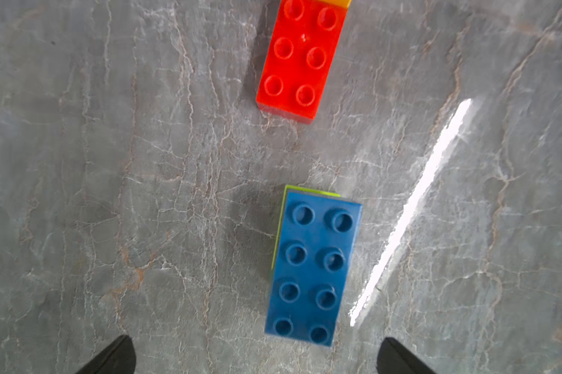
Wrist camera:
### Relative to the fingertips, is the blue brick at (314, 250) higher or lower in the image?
Higher

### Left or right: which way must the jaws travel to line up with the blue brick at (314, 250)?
Right

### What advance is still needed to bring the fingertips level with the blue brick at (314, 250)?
1.0 in

